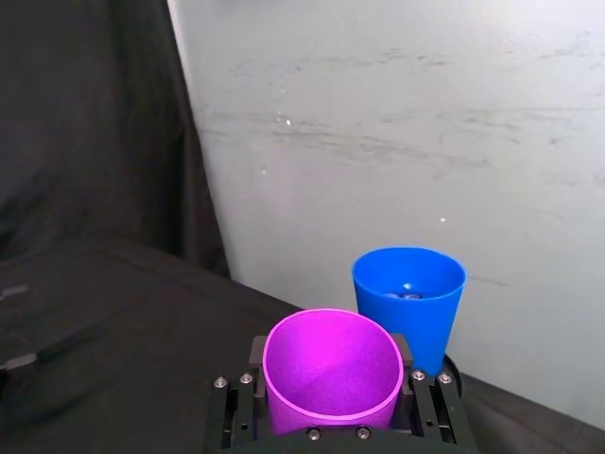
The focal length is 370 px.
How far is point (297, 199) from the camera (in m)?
0.799
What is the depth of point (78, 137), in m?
0.700
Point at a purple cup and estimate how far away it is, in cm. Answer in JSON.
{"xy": [333, 364], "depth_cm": 16.7}
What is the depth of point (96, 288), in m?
0.556
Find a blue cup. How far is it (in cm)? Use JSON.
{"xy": [408, 288], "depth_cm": 24.3}
